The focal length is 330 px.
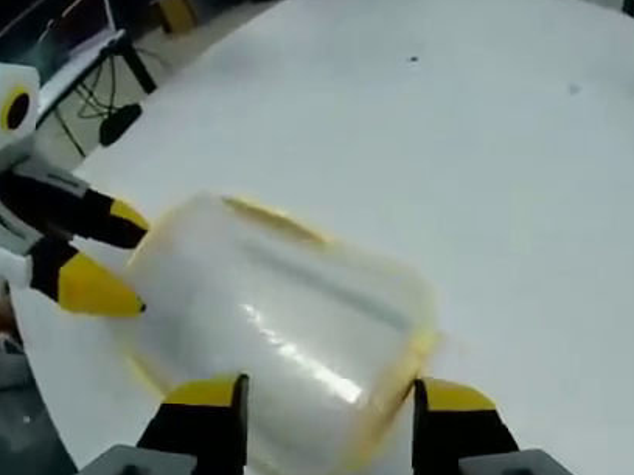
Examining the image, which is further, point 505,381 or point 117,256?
point 117,256

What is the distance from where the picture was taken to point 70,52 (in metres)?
0.59

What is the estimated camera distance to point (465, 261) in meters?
0.20

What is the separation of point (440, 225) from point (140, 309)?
0.20 meters

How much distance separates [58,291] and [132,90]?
275.9 centimetres

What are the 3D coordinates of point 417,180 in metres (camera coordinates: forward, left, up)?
(0.254, -0.080, 0.046)

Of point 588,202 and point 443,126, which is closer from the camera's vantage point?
point 588,202

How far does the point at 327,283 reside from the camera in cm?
21.2

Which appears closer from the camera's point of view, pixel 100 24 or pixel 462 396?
pixel 462 396

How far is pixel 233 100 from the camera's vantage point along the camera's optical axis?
0.42m

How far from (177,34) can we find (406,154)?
5012 millimetres

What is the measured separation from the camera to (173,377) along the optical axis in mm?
204

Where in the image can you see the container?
(278, 323)

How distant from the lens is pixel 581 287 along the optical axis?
16.6cm

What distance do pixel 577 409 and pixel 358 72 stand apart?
410 mm

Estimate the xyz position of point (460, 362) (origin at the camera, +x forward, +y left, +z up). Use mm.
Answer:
(170, -84, -74)

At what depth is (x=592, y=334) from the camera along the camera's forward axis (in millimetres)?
148

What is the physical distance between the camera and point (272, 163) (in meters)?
0.31
